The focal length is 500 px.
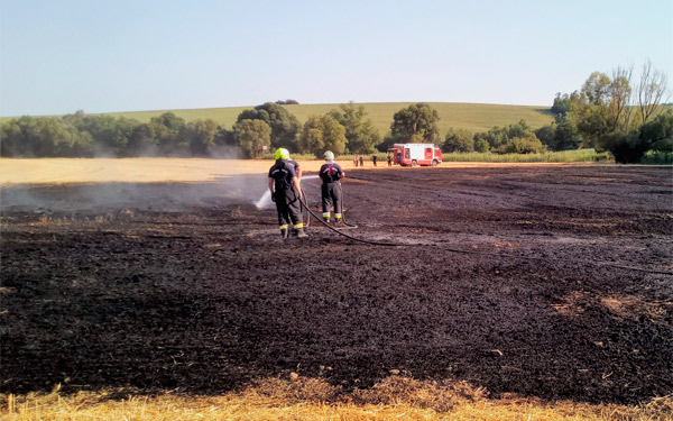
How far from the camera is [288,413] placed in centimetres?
362

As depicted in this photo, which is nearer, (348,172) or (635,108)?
(348,172)

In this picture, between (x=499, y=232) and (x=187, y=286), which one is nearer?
(x=187, y=286)

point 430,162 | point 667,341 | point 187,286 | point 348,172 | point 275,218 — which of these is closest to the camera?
point 667,341

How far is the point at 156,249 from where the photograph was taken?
31.9 ft

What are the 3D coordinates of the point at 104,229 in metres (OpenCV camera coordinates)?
(-5.77, 0.47, 12.42)

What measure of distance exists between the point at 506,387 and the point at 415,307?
6.92 ft

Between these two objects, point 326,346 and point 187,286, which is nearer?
point 326,346

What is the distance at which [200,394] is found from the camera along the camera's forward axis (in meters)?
3.96

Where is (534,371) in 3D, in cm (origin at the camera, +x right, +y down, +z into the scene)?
(170, 138, 429)

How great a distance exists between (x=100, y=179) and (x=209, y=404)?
30137mm

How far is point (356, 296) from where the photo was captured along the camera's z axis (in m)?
6.49

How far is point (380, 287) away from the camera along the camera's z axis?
22.6ft

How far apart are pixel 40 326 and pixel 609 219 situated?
13.4m

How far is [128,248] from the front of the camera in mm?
9867

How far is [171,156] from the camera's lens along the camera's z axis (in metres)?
58.9

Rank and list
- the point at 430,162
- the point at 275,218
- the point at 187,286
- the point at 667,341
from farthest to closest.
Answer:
the point at 430,162 > the point at 275,218 > the point at 187,286 > the point at 667,341

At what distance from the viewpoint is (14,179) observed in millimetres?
28391

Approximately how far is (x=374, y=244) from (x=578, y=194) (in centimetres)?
1393

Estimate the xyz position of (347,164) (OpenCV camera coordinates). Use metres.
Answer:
(1.29, -5.58, 60.56)

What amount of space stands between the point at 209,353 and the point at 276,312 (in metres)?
1.27

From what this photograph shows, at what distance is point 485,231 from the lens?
1171 centimetres

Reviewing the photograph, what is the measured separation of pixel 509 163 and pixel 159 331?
5816 centimetres
